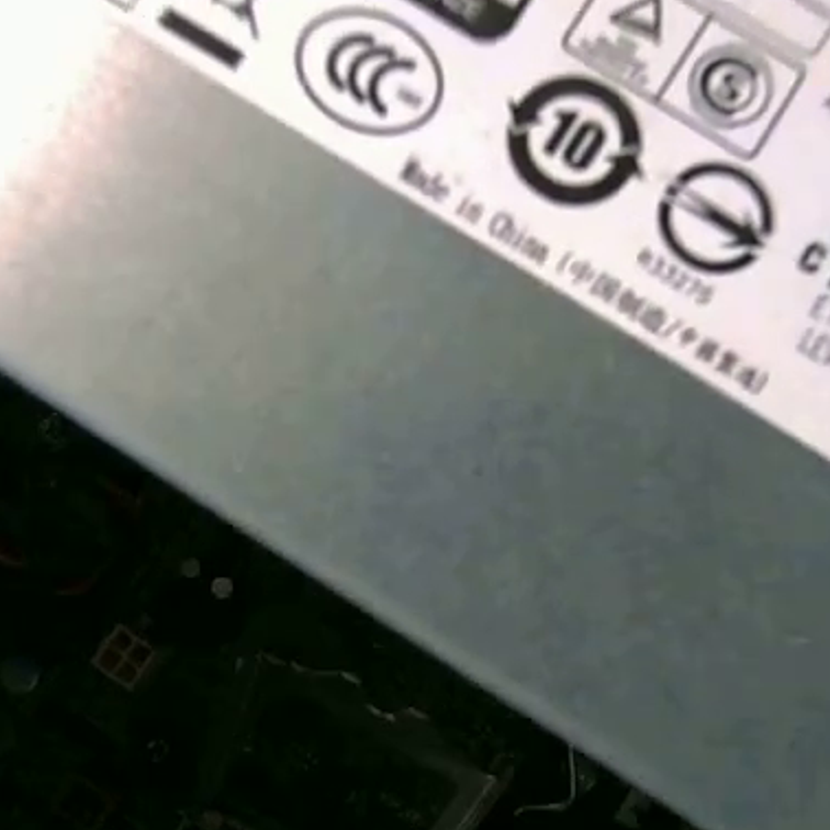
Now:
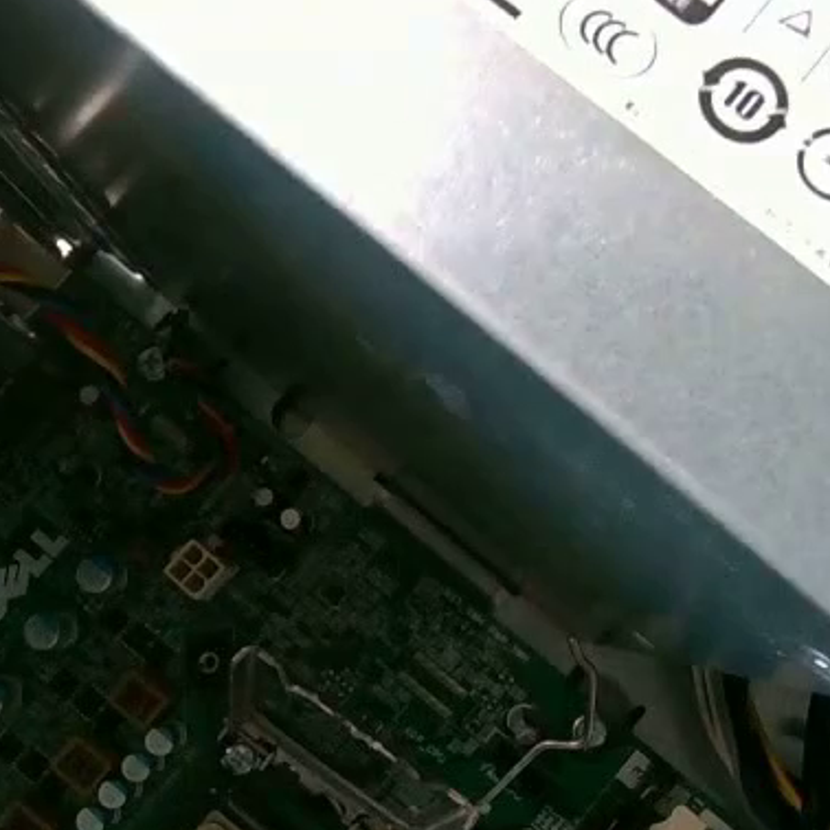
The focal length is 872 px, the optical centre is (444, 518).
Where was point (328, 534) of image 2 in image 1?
[269, 595]
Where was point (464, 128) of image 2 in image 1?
[176, 236]
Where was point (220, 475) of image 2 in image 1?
[144, 545]
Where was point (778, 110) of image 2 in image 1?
[625, 149]
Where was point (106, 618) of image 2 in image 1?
[42, 715]
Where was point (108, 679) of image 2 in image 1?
[50, 784]
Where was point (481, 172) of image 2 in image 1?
[207, 297]
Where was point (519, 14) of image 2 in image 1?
[241, 57]
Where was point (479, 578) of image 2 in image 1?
hidden
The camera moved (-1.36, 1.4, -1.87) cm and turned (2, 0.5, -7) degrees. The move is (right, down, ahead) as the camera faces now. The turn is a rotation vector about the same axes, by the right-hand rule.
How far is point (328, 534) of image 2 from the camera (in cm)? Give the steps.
Match in image 1: (269, 595)
Lens distortion: small
Without the rotation = (269, 595) rotated by (-2, -0.5, 7) degrees = (251, 603)
Shift in x = 251 - 328 = -77 px
Pixels from centre = 251 - 444 = -193 px
Depth = (focal length · move right - pixels from centre · move ahead) / shift = (872 · (-1.36) - (-193) · (-1.87)) / (-77) = (-1185.92 - 360.91) / (-77) = -1546.83 / (-77) = 20.1 cm
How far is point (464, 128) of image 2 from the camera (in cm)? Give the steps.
Match in image 1: (176, 236)
Lens distortion: small
Without the rotation = (176, 236) rotated by (-2, -0.5, 7) degrees = (205, 238)
Shift in x = 205 - 464 = -259 px
Pixels from centre = 205 - 444 = -239 px
Depth = (focal length · move right - pixels from centre · move ahead) / shift = (872 · (-1.36) - (-239) · (-1.87)) / (-259) = (-1185.92 - 446.93) / (-259) = -1632.85 / (-259) = 6.3 cm
